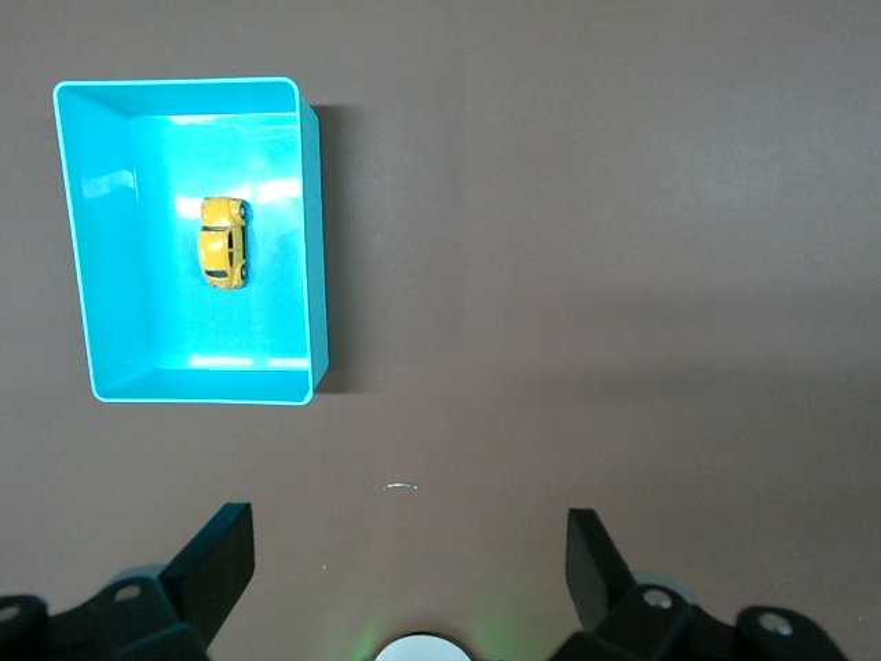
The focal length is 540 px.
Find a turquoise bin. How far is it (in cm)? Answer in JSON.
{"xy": [152, 148], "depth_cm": 61.2}
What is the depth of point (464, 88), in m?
0.58
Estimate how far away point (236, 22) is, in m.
0.58
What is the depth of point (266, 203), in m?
0.62
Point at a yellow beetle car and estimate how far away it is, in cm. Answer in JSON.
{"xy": [225, 214], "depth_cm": 59.7}
